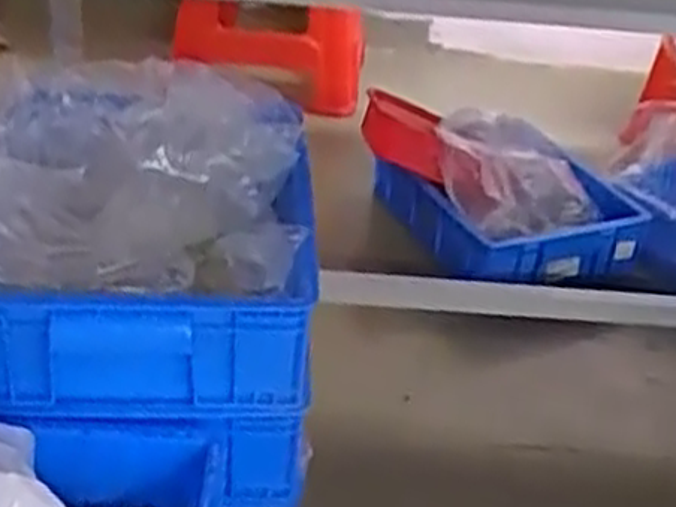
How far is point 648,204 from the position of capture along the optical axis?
5.241ft

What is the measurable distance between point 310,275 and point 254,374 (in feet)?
0.294

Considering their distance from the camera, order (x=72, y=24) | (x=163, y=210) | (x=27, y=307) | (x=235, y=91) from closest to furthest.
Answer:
(x=27, y=307), (x=163, y=210), (x=235, y=91), (x=72, y=24)

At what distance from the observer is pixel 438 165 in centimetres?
148.4

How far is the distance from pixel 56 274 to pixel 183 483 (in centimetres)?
19.1

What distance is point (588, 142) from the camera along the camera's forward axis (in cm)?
202.9

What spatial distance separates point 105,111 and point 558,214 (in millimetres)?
822

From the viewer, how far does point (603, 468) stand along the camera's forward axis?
1.290m

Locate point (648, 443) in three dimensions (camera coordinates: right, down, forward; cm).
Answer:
(45.1, 27.6, 150.4)

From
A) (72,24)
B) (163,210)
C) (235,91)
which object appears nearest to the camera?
(163,210)

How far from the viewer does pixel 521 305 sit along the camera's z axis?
1.291 metres

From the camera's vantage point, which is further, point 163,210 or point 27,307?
point 163,210

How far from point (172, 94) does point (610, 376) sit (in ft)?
2.625

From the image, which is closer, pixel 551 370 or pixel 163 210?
pixel 163 210

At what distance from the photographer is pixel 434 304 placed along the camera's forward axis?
4.072 feet

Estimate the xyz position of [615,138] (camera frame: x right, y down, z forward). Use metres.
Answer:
(0.522, -0.217, 1.948)

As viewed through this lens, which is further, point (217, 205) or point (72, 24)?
point (72, 24)

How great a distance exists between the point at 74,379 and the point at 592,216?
0.988 metres

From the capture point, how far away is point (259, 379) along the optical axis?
2.689 ft

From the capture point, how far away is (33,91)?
1.005 meters

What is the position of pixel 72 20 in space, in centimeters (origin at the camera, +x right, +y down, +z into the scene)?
(-38.5, -33.8, 150.5)

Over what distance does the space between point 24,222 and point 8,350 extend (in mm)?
109

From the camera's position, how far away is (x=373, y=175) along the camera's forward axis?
5.766 ft
